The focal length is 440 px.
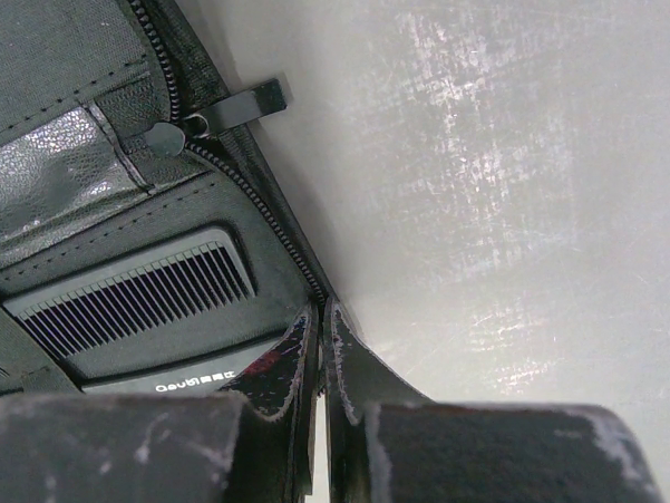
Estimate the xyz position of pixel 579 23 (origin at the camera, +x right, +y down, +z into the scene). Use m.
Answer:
(0.065, -0.061, 0.115)

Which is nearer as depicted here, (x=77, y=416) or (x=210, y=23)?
(x=77, y=416)

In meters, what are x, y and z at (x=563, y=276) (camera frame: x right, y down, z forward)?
(0.079, 0.008, 0.151)

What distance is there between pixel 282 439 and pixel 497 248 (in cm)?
12.0

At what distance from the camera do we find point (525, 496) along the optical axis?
0.030 m

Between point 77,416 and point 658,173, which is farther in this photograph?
point 658,173

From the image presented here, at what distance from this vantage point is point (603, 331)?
0.530ft

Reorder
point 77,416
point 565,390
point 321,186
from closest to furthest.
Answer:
1. point 77,416
2. point 321,186
3. point 565,390

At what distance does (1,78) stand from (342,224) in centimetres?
10.0

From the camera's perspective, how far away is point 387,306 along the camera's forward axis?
156 mm

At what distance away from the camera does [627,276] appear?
0.151 metres

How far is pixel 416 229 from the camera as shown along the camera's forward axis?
0.143 metres

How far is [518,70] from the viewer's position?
0.121 metres

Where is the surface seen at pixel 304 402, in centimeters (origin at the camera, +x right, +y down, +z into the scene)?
(-0.5, 2.4, 7.1)

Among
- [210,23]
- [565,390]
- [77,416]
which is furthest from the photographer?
[565,390]

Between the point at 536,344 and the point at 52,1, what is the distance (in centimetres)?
18.3

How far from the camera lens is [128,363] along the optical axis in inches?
6.09

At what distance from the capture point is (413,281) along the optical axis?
15.2cm

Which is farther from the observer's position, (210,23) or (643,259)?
(643,259)

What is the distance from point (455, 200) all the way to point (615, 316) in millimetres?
78

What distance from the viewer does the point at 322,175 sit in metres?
0.135

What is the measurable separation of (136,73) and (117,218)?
44 millimetres

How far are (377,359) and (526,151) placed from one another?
8.1cm
